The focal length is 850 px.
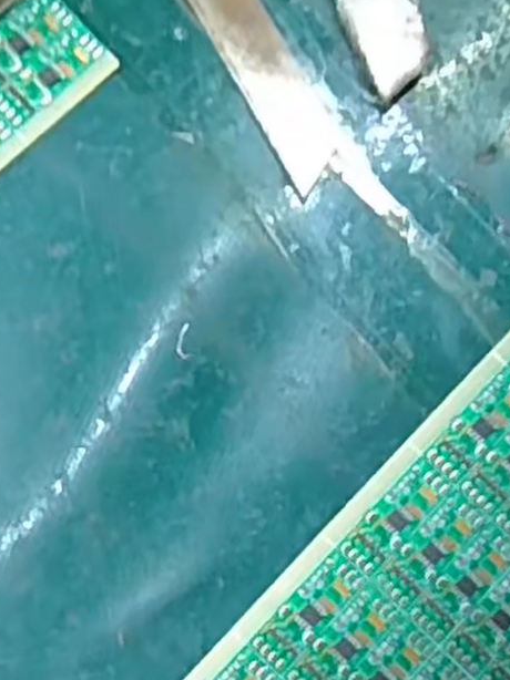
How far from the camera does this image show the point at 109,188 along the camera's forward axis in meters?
0.231

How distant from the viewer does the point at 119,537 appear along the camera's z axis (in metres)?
0.214

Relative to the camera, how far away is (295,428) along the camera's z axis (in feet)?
0.721

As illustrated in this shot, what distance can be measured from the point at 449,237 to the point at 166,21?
0.316 feet

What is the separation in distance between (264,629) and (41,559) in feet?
0.193

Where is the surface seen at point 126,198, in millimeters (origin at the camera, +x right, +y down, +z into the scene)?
(-34, -37, 230)

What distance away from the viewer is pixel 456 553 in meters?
0.213

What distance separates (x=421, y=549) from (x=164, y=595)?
66 mm

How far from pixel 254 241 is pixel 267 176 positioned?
18mm

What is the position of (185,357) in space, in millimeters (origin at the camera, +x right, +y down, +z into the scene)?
(-18, 5, 221)

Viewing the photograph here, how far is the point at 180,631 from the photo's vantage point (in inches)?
8.27

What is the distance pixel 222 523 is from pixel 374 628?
1.84 inches

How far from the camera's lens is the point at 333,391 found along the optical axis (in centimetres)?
22.1

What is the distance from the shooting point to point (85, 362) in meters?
0.222

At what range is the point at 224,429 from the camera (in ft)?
0.721

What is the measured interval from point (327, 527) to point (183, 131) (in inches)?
4.39

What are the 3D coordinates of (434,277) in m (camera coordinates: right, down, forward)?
(0.048, -0.016, 0.228)

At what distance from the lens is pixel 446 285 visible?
0.228m
